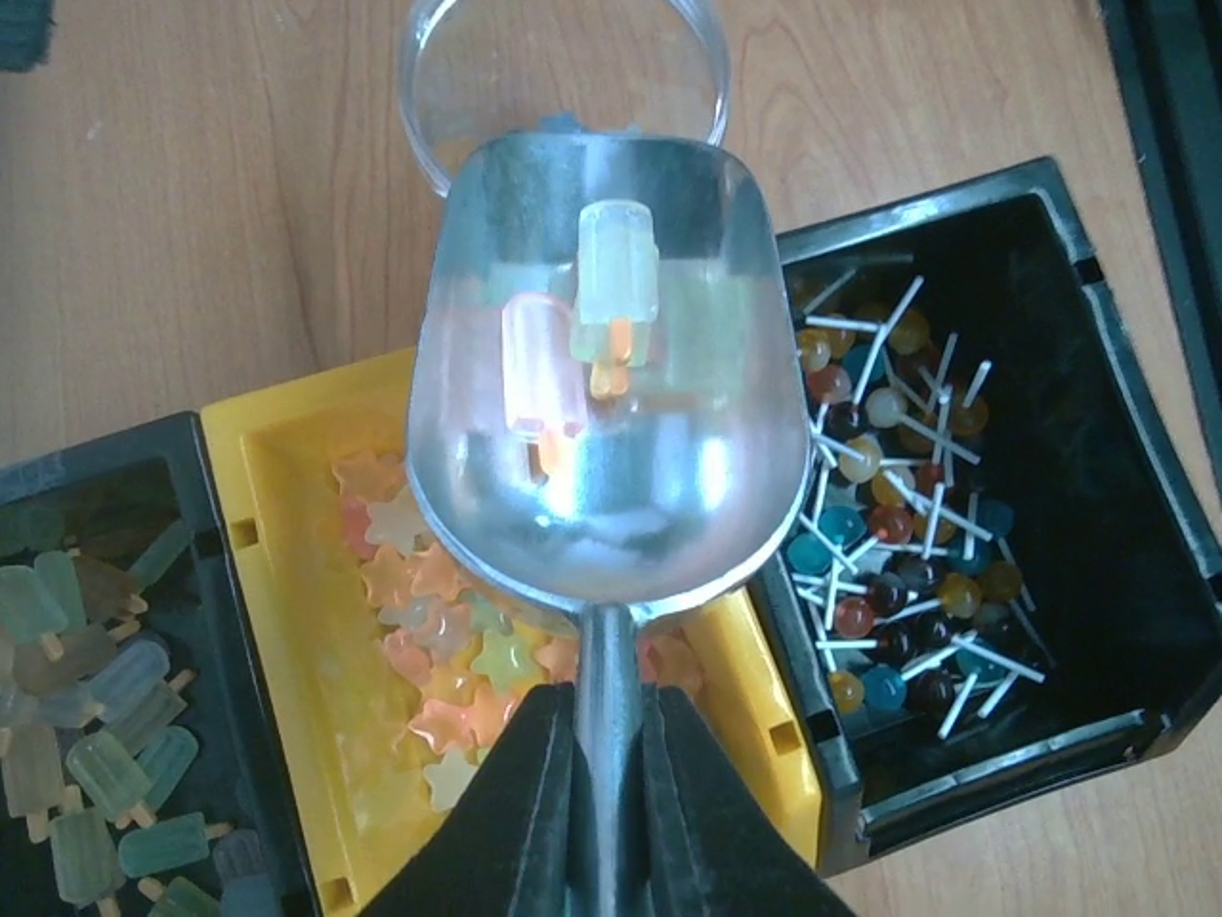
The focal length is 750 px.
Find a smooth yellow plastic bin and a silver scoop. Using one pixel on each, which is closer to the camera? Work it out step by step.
Smooth yellow plastic bin: pixel (340, 705), depth ≈ 19.4 cm
Silver scoop: pixel (625, 501), depth ≈ 11.5 cm
Comparison: 11.5 < 19.4
Answer: silver scoop
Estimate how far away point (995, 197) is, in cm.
20.2
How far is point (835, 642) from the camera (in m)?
0.252
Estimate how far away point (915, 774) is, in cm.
22.1
